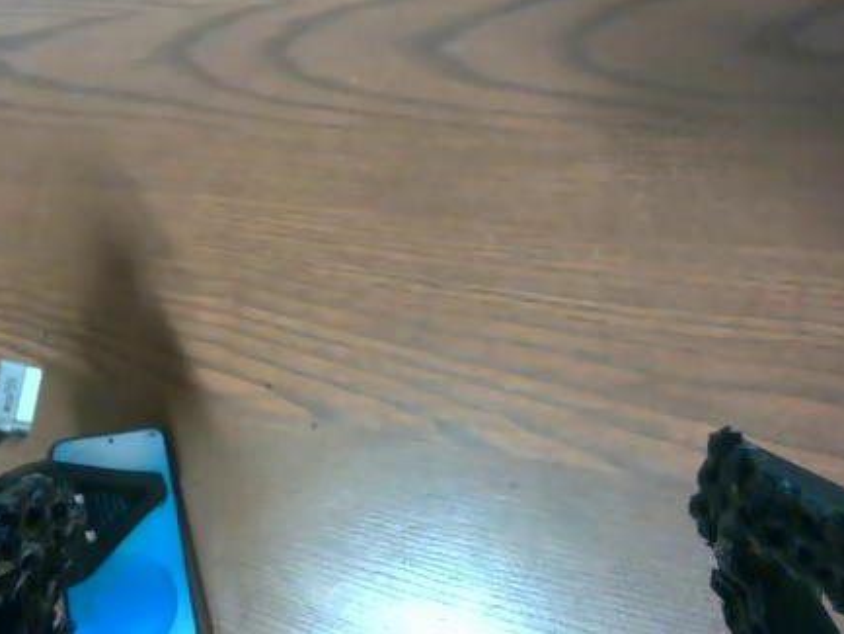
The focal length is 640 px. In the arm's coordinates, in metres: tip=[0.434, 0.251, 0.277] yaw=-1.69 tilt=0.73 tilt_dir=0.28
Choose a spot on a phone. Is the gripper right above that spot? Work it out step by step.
Phone: pixel (141, 594)
Where the gripper would land: (521, 454)
Offset right in the image ≈ -0.209 m
Offset up in the image ≈ -0.080 m
Image right, in the arm's axes = (cos(yaw), sin(yaw)) = (cos(-1.69), sin(-1.69)) = (-0.119, -0.993)
Image up, in the arm's axes = (-sin(yaw), cos(yaw)) = (0.993, -0.119)
Move = offset right × image right + offset up × image up = -0.209 × (-0.119, -0.993) + (-0.080) × (0.993, -0.119) = (-0.055, 0.217) m
Goal = tip + move = (0.434, 0.251) + (-0.055, 0.217) = (0.379, 0.468) m
Distance to move = √((-0.055)² + 0.217²) = 0.224 m
Lined up (within 0.02 m)? 0.224 ≥ 0.02, so no
